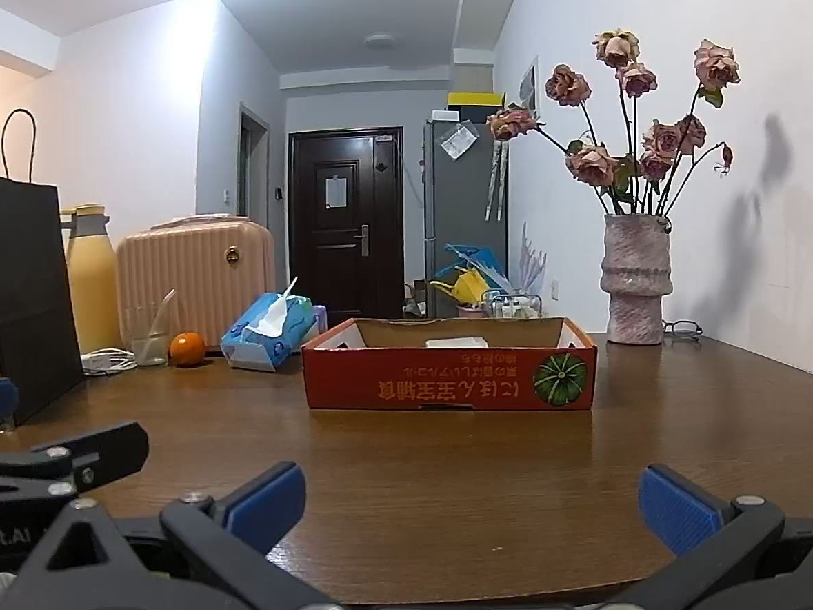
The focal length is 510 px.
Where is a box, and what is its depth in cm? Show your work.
Position in the image: (367, 363)
Edge pixels: (303, 363), (595, 363)
Apparent size = 595 - 303 = 292 px
Physical size: about 32.4 cm
Distance = focal length * physical size / apparent size = 510 * 32.4 / 292 = 56.6 cm
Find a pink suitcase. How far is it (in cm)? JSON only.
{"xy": [217, 261], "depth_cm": 81.9}
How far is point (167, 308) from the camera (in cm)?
79.6
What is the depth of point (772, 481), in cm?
36.1
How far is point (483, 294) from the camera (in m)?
2.996
